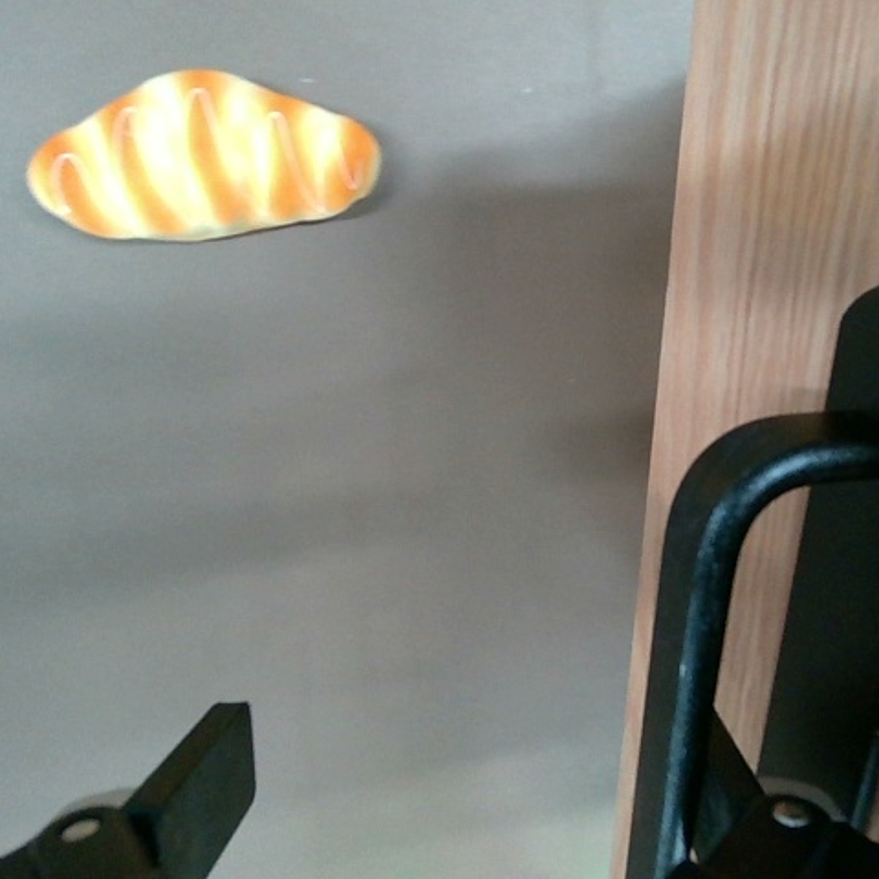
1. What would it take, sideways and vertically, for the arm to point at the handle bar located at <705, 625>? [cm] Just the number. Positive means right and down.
4.4, -3.2
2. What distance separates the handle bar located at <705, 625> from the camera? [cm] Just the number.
11.5
